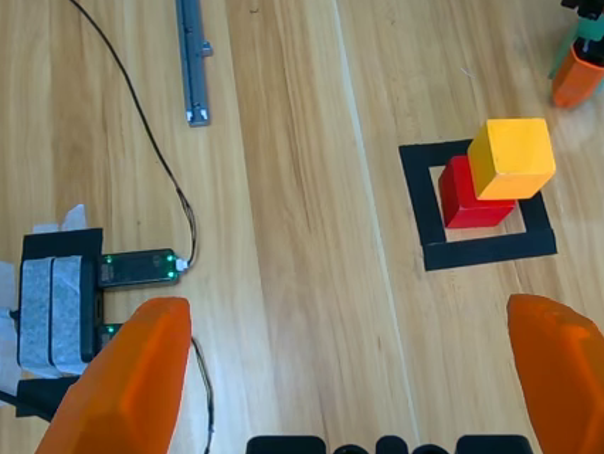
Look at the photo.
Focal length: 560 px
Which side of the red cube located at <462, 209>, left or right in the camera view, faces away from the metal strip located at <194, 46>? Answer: right
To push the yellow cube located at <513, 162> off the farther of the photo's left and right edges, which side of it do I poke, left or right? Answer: right
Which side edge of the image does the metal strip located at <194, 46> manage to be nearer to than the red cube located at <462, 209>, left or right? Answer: left
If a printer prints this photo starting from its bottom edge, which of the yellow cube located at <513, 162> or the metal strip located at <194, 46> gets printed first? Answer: the yellow cube
